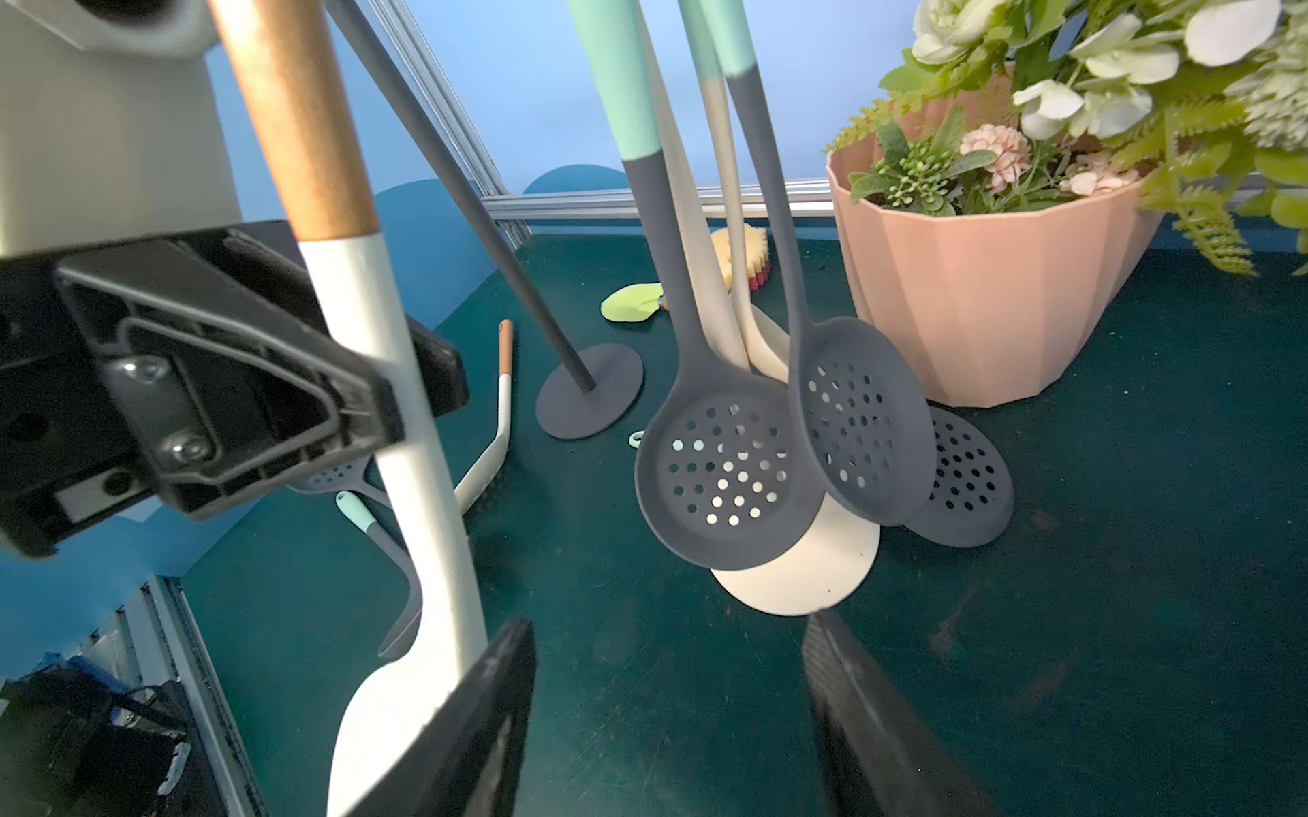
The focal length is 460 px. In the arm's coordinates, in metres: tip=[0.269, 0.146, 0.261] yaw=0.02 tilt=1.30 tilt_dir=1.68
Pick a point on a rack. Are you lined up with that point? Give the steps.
Rack: pixel (814, 572)
Going straight down, the gripper lands at: (806, 815)
Error right in the picture ≈ 0.035 m
Error up in the picture ≈ 0.123 m
Picture right, in the arm's axes = (cos(yaw), sin(yaw)) = (cos(0.02), sin(0.02)) = (1.000, 0.020)
Picture up, in the arm's axes = (-sin(yaw), cos(yaw)) = (-0.020, 1.000)
Move = error right × picture right + error up × picture up = 0.035 × (1.000, 0.020) + 0.123 × (-0.020, 1.000) = (0.033, 0.124) m
New position = tip + move = (0.269, 0.146) + (0.033, 0.124) = (0.302, 0.270) m
Distance to move = √(0.033² + 0.124²) = 0.128 m
Lined up (within 0.02 m)? 0.128 ≥ 0.02, so no
